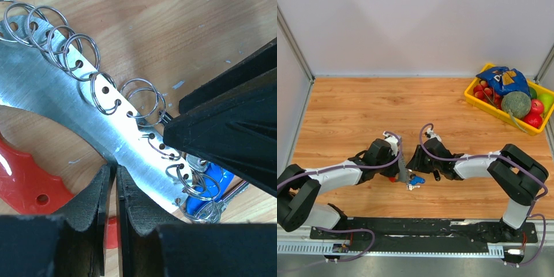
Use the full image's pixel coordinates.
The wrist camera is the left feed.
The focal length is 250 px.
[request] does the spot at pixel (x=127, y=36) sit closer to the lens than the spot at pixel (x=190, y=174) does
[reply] Yes
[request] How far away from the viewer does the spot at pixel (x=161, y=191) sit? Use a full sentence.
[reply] From the viewpoint of this photo, the spot at pixel (x=161, y=191) is 16.6 centimeters away.
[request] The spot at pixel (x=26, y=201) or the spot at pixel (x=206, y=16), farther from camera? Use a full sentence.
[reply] Checking the spot at pixel (x=26, y=201) against the spot at pixel (x=206, y=16), the farther from the camera turns out to be the spot at pixel (x=206, y=16).
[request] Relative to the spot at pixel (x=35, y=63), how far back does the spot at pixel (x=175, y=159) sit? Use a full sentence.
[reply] The difference in camera distance, the spot at pixel (x=175, y=159) minus the spot at pixel (x=35, y=63), is 4.0 centimeters.
